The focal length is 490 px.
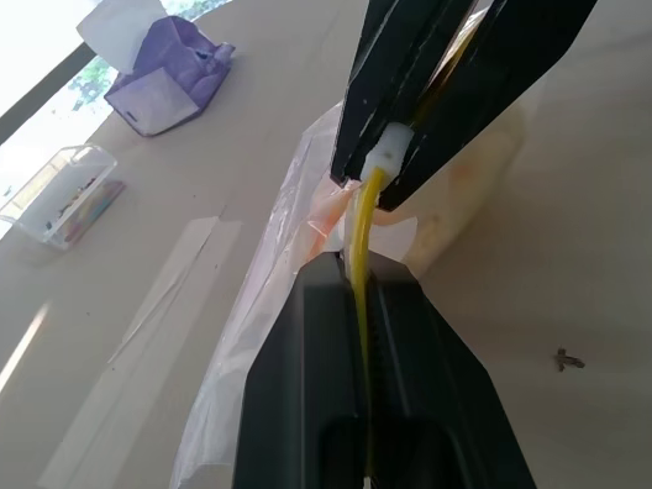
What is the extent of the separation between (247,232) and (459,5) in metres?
0.227

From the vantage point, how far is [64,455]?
0.247 m

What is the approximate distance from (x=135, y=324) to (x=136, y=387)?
50mm

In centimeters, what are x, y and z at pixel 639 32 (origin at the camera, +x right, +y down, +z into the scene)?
(14.6, -9.9, 22.8)

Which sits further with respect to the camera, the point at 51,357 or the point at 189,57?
the point at 189,57

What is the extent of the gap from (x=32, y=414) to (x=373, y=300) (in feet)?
0.974

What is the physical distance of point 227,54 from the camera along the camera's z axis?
0.514 meters

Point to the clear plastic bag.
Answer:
(275,299)

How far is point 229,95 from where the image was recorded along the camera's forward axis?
0.468 meters

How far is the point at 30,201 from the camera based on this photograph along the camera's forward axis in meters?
0.468

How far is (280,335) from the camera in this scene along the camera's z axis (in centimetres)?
7.1

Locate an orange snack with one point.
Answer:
(485, 169)

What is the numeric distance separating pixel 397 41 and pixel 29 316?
404 mm

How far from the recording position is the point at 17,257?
0.485 metres

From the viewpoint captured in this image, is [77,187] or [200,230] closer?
[200,230]

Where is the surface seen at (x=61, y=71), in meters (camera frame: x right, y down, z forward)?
(-0.447, -0.293, 0.778)

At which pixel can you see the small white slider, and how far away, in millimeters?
(389, 157), 88 millimeters

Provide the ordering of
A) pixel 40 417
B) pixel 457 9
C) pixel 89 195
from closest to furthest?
pixel 457 9 < pixel 40 417 < pixel 89 195

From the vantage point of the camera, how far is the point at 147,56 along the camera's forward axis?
44.9 cm

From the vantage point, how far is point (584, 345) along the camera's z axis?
0.497 feet
